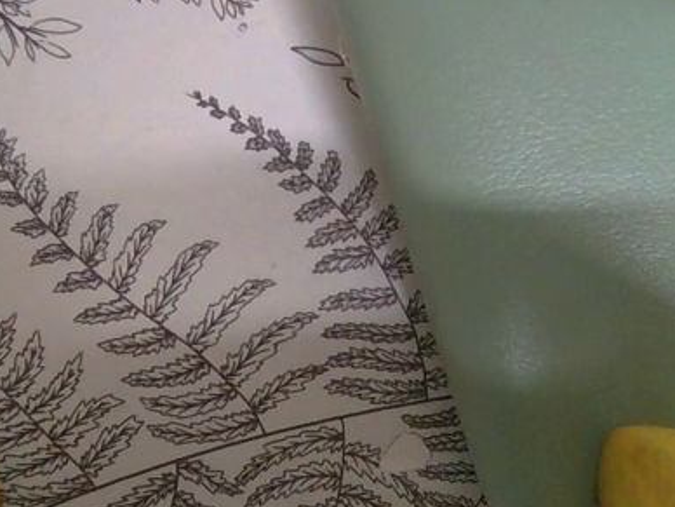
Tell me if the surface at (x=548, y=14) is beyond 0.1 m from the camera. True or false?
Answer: false
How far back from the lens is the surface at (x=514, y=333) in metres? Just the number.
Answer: 0.09
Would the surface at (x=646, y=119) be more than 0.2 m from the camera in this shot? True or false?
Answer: false
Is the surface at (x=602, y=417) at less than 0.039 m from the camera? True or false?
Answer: false
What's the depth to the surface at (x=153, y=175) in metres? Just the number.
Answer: 0.10
